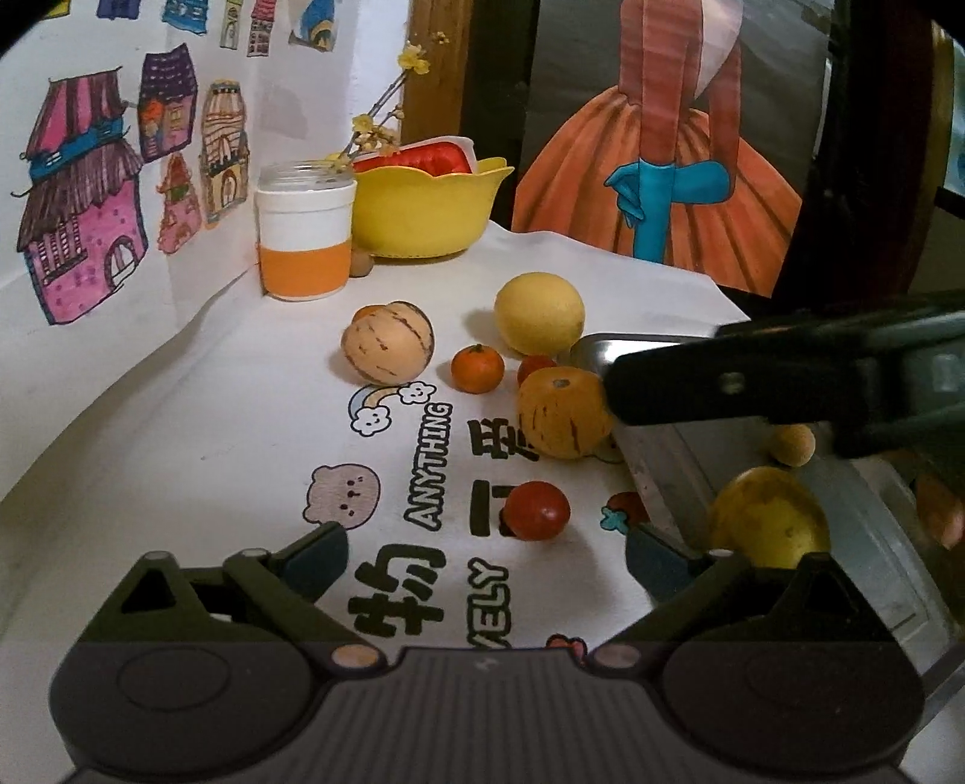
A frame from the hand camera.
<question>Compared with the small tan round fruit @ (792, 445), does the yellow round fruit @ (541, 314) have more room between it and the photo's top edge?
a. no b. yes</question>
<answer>a</answer>
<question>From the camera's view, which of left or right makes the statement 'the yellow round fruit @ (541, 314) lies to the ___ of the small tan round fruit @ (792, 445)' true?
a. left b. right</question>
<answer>a</answer>
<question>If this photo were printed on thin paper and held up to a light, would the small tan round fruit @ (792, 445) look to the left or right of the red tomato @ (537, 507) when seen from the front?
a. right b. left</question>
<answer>a</answer>
